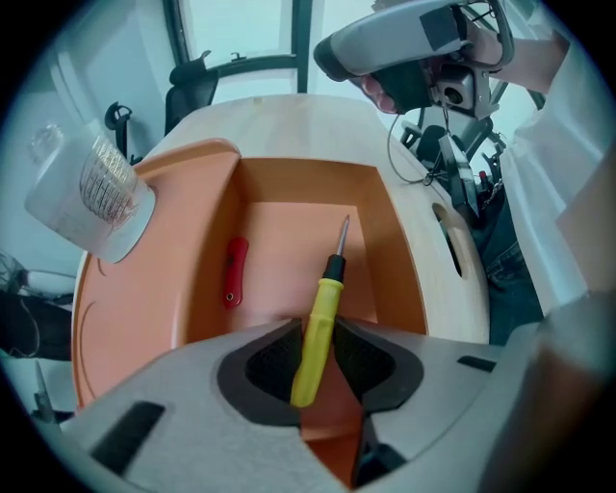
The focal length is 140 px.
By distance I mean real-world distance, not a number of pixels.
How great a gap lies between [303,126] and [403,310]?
371mm

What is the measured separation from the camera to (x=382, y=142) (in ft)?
0.857

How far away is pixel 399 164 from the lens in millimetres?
225

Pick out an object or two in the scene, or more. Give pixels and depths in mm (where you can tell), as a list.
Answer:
- orange box (403,259): 91 mm
- yellow-handled screwdriver (322,308)

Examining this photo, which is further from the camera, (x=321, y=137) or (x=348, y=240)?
(x=321, y=137)

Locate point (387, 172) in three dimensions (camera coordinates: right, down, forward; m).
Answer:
(0.123, -0.121, 0.207)

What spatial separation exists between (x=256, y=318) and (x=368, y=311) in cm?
9.4

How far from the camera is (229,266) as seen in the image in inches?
4.37

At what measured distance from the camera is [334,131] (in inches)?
10.40

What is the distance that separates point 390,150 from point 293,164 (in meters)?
0.255

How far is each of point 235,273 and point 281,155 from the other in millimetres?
197

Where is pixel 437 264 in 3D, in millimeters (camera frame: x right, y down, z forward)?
(149, 21, 141)

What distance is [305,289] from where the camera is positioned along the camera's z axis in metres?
0.117

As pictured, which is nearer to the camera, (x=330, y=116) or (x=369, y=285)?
(x=369, y=285)

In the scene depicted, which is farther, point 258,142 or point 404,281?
point 258,142

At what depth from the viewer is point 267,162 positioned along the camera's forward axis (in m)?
0.111

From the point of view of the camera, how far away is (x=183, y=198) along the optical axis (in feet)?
0.253

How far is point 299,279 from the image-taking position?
0.120 metres
